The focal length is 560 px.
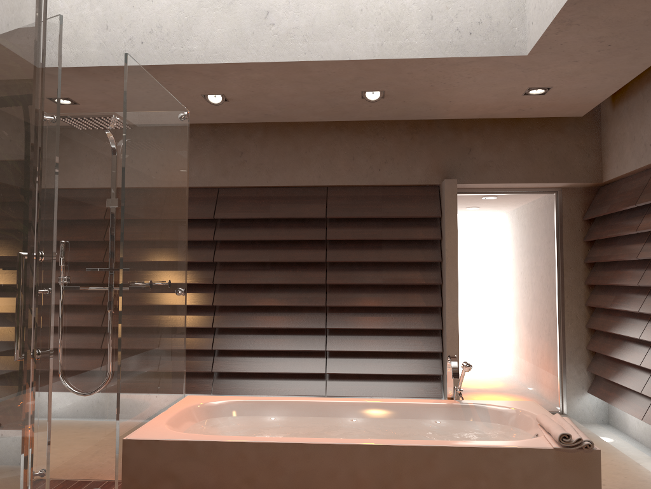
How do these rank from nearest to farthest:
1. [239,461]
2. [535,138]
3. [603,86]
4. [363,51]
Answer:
[239,461], [363,51], [603,86], [535,138]

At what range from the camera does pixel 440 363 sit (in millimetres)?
4755

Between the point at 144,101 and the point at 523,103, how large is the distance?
2.83 metres

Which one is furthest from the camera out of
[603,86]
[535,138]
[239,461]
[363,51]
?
[535,138]

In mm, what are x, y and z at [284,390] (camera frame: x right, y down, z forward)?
(-350, 1244, 4806)

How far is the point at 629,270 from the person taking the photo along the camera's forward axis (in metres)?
4.26

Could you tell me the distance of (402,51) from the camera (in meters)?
3.37

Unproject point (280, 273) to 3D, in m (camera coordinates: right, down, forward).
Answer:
(-0.39, 0.25, 4.89)

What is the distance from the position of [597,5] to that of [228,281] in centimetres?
339

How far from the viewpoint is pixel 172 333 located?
123 inches

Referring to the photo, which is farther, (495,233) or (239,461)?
(495,233)

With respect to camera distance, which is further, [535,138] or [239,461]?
[535,138]

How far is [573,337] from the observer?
4.97 metres

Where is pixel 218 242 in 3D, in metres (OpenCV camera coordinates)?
(-0.95, -0.02, 5.00)

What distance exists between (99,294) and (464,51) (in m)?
2.61

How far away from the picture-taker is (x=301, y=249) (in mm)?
4901

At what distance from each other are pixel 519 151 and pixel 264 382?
2960 mm

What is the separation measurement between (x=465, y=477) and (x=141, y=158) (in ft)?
6.65

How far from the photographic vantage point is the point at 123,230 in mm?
2486

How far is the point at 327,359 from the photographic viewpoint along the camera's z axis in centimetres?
483

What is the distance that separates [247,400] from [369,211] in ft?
7.13

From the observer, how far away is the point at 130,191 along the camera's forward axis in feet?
8.37

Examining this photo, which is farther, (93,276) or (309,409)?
(93,276)
